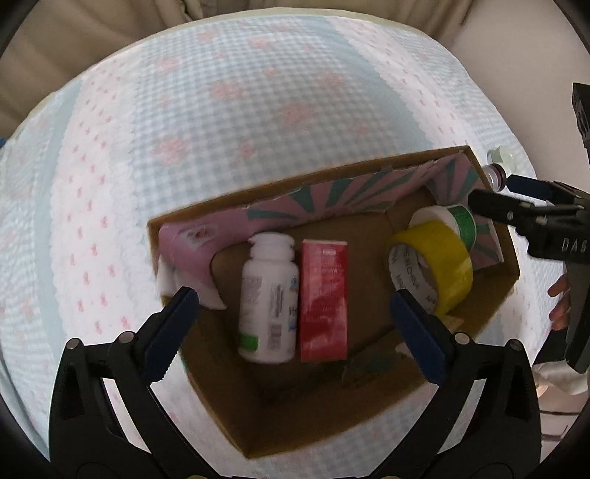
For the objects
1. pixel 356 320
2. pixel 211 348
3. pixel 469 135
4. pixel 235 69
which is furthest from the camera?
pixel 469 135

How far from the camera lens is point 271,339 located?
0.542 feet

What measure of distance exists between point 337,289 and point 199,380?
0.436 feet

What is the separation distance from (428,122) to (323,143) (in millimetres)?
252

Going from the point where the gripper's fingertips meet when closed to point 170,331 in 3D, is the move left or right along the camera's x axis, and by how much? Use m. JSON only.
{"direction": "left", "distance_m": 0.052}

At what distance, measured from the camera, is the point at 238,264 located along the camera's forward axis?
212 millimetres

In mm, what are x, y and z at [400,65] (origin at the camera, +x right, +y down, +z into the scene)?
(270, -420, 413)

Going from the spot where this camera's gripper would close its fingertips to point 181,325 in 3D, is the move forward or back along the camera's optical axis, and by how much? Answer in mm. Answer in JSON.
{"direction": "back", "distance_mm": 42}

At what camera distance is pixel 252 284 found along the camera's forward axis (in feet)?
0.577

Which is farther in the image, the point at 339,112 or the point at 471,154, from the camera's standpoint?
the point at 339,112

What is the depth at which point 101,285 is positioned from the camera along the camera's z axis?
7.78 inches

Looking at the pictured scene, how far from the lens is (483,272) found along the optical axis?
0.696 feet

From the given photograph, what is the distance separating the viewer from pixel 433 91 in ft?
1.334

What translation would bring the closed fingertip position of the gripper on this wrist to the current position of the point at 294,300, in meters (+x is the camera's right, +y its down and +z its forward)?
(0.001, 0.023, 0.052)

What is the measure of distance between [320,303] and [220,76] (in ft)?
1.240

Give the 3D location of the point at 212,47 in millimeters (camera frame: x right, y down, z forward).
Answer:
(-168, -378, 332)

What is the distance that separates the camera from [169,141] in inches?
10.38

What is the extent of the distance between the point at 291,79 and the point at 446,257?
35.4cm

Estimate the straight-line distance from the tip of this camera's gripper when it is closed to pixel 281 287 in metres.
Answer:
0.049

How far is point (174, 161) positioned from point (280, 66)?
0.845 feet

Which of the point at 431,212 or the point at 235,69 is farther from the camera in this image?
the point at 235,69

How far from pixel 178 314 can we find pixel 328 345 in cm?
13.4

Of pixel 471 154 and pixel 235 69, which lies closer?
pixel 471 154

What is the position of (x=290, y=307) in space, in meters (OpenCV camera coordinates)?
(-0.003, 0.062, 0.178)

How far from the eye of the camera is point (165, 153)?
258 millimetres

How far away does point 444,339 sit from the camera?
67 mm

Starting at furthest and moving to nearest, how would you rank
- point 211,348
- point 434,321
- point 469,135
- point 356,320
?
point 469,135 > point 356,320 > point 211,348 > point 434,321
